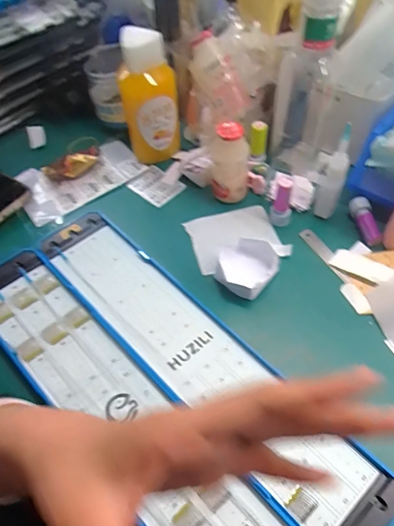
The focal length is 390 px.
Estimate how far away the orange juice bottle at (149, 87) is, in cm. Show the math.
Edges: (136, 26), (163, 162)
Actual size ~ 17.9 cm
Apparent size = sqrt((163 - 136)**2 + (162 - 26)**2) = 139 px
Depth = focal length * actual size / apparent size = 390 * 17.9 / 139 = 50.2 cm
